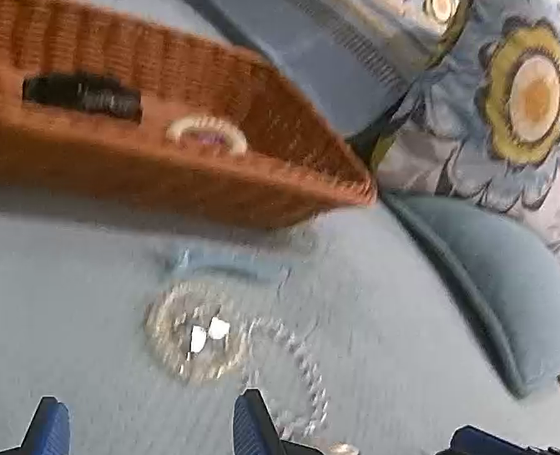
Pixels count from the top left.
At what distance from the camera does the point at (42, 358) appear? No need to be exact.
18 cm

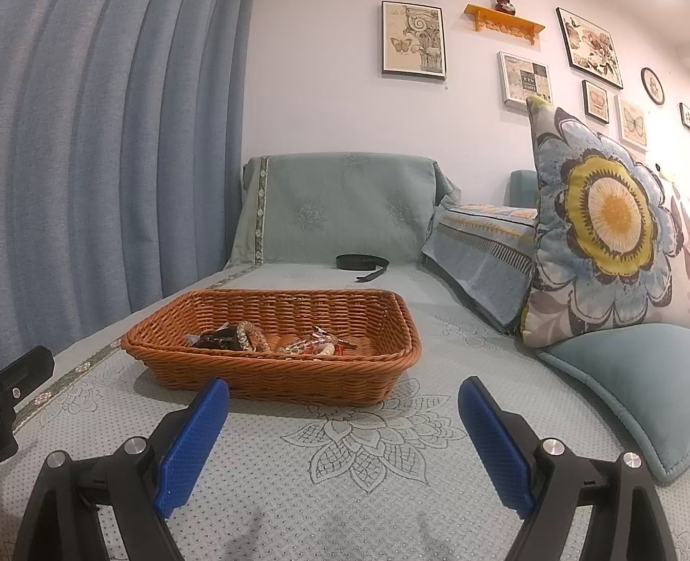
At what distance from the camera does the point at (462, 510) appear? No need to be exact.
15 cm

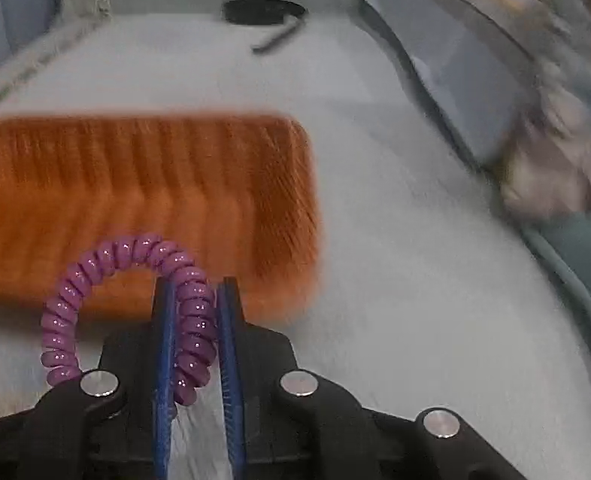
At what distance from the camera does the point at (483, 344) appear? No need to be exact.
29 cm

